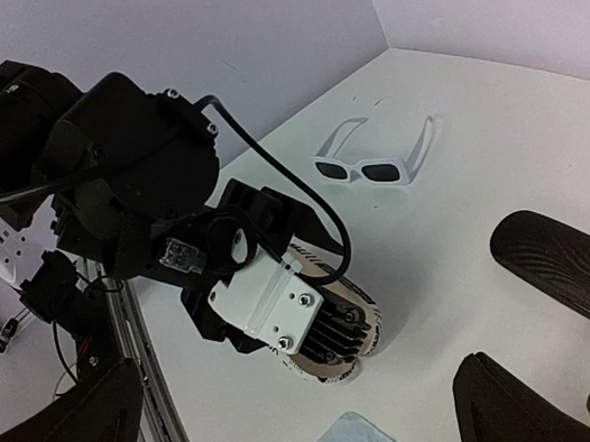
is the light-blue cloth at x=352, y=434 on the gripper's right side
yes
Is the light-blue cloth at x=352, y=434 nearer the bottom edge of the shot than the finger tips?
Yes.
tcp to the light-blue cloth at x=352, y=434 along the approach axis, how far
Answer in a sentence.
The approach depth from the fingertips to the light-blue cloth at x=352, y=434 is about 92 millimeters.
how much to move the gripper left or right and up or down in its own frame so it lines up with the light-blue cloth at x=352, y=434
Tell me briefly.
It's 44 millimeters right and 218 millimeters down.
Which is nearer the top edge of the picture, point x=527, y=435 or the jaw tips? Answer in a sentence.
The jaw tips are nearer the top of the picture than point x=527, y=435.
